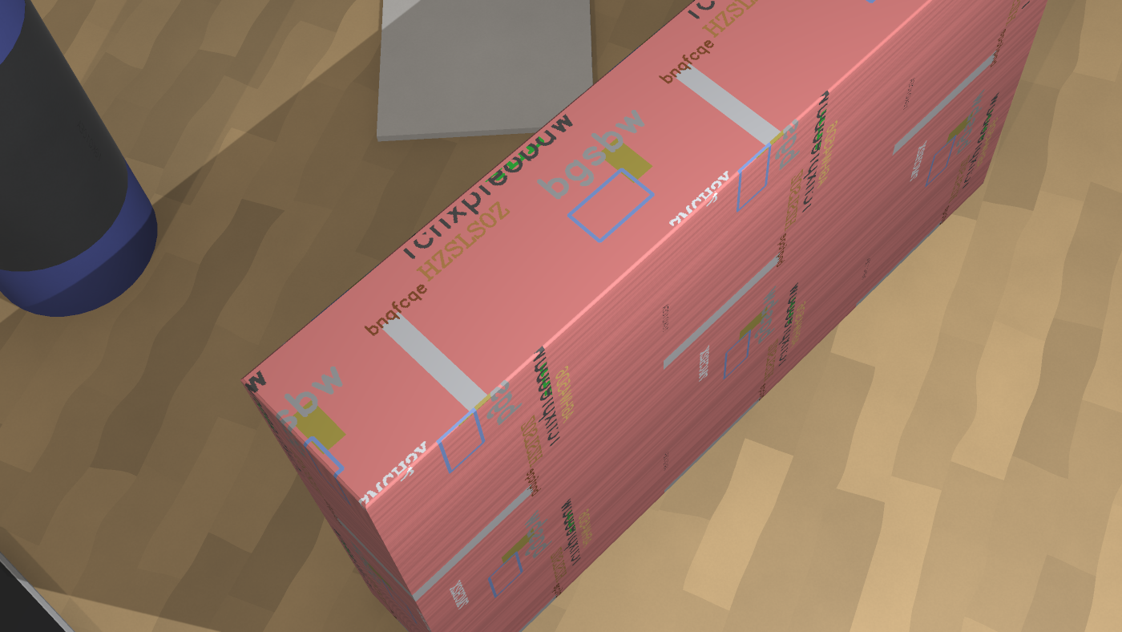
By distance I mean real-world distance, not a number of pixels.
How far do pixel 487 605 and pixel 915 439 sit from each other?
0.629 ft

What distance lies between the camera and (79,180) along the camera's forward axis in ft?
1.856

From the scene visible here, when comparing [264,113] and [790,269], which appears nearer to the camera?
[790,269]

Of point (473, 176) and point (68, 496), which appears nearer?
point (68, 496)

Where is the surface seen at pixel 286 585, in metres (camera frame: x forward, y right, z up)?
(0.560, -0.108, -0.106)

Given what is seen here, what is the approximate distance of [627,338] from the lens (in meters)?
0.425

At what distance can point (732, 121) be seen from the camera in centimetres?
41.3

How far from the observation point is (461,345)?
0.385 meters

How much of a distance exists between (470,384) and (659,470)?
17.8 cm

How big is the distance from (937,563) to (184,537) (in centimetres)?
29.7

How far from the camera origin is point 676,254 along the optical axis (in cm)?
41.0

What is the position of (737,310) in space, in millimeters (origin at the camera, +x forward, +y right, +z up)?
(485, 60, 2)

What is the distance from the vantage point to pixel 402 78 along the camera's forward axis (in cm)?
66.8

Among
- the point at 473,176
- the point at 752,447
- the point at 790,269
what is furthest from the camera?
the point at 473,176

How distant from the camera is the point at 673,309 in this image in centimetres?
43.8

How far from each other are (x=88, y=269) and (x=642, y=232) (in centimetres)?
30.2

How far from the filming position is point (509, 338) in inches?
15.15

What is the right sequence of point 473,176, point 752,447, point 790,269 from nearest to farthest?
point 790,269, point 752,447, point 473,176

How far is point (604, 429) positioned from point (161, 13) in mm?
369

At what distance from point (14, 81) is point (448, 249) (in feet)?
0.682

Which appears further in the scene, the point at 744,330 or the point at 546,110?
the point at 546,110

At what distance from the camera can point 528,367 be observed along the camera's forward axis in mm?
384

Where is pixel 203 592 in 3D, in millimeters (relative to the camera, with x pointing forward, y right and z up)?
(561, -140, -109)
